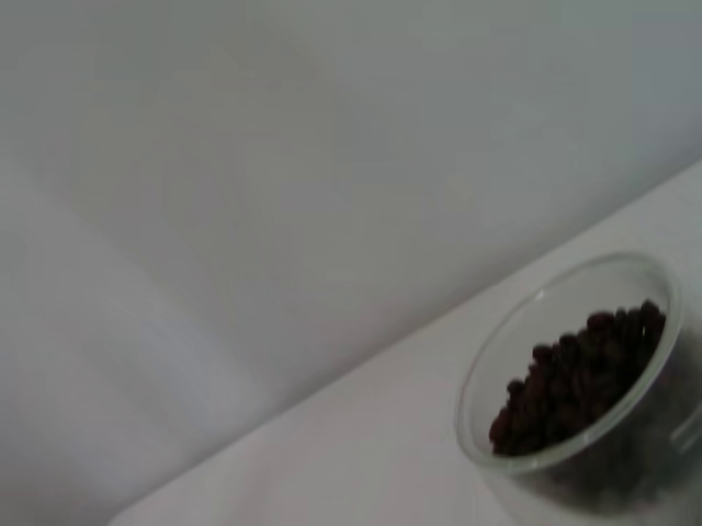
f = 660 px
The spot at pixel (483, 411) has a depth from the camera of 23 cm.
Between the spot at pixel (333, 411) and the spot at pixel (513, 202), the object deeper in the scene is the spot at pixel (333, 411).
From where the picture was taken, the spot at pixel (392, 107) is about 44 cm away.
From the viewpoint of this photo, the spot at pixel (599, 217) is 44 cm away.
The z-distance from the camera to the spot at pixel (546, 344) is 24 cm.
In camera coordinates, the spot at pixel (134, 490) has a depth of 82 cm.
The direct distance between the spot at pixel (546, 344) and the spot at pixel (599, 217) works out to 23 cm.
